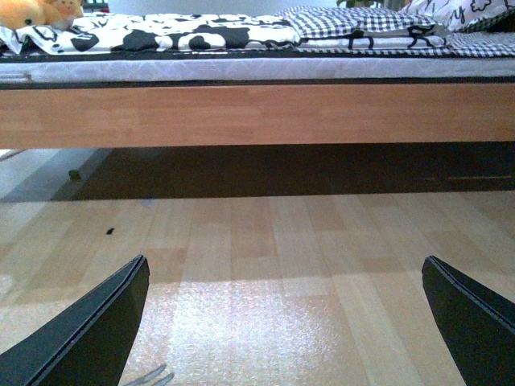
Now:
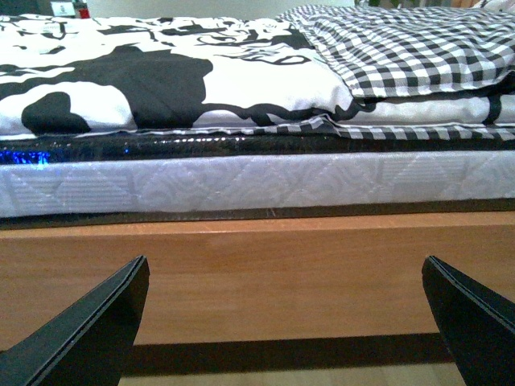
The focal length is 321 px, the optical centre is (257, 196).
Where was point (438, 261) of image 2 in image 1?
on the gripper
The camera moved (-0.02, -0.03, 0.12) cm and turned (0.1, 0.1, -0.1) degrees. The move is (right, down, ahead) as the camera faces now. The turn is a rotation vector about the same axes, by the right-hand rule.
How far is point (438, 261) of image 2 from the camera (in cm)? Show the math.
Match in image 1: it moves with the camera, so can't triangulate
Depth by eye ≈ 9.2 cm
